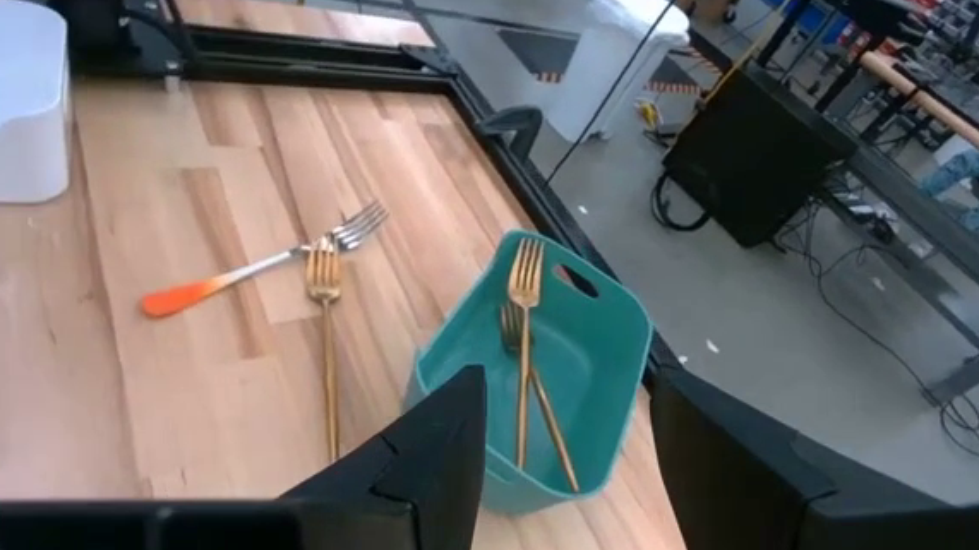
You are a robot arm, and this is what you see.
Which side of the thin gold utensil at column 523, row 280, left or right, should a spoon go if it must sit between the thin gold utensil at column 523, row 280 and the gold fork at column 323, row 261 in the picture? left
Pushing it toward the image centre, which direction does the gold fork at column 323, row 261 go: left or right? right
